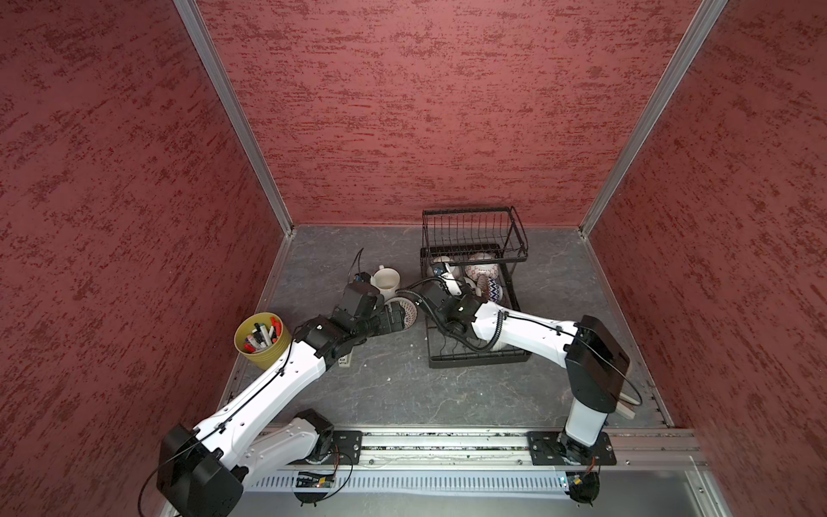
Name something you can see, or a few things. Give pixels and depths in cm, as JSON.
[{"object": "aluminium front rail", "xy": [632, 449], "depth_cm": 76.6}]
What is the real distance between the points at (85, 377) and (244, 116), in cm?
74.5
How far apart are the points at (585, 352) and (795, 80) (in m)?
0.658
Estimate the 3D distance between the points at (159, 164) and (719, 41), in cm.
128.6
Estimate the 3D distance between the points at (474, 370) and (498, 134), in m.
0.707
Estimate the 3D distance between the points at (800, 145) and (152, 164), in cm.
124.5
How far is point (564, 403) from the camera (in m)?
0.825
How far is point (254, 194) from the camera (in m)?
1.040
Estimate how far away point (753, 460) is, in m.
0.634
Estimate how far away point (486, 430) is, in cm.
78.5
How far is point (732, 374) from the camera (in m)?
0.681
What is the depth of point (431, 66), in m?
0.815
